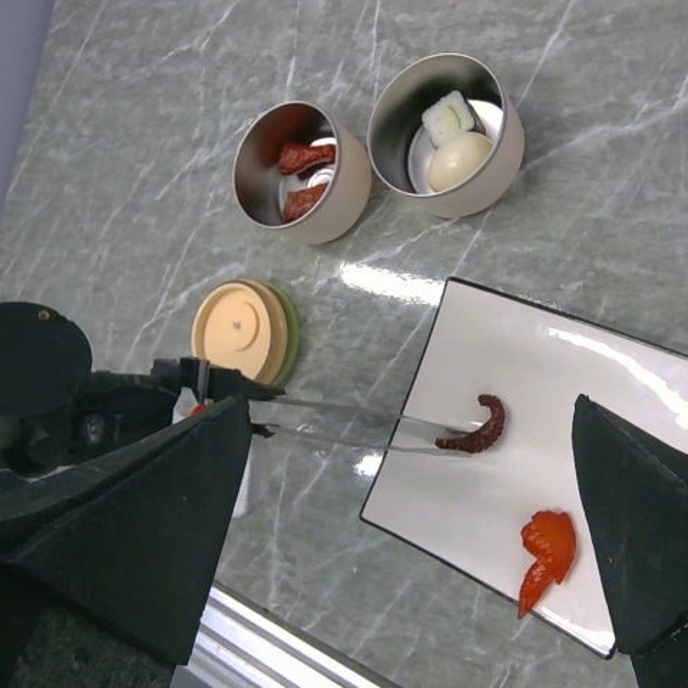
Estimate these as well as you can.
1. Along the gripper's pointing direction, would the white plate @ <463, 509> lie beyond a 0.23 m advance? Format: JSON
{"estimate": false}
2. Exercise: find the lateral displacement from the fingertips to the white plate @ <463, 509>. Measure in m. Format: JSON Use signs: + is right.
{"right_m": 0.032}
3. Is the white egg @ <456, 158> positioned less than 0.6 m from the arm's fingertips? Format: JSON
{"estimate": true}
